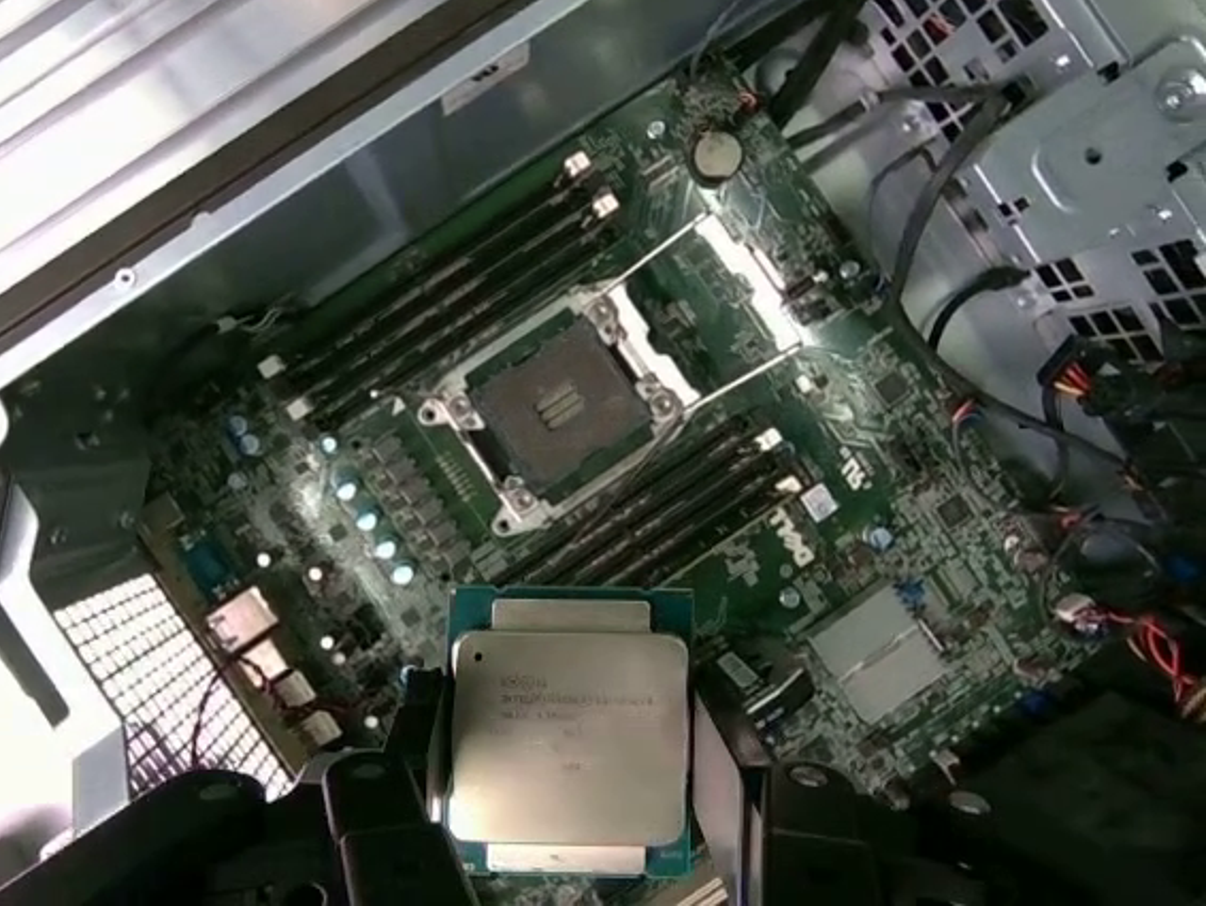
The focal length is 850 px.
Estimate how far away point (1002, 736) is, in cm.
34.9
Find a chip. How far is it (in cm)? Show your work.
Position in the image: (559, 406)
Endpoints: (502, 444), (623, 369)
Size in pixels = √((623 - 502)² + (444 - 369)²) = 142 px
True size ≈ 5.9 cm
Distance from the camera = focal length · true size / size in pixels = 850 · 5.9 / 142 = 35.3 cm
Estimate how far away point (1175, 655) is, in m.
0.314
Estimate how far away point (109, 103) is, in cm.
37.4
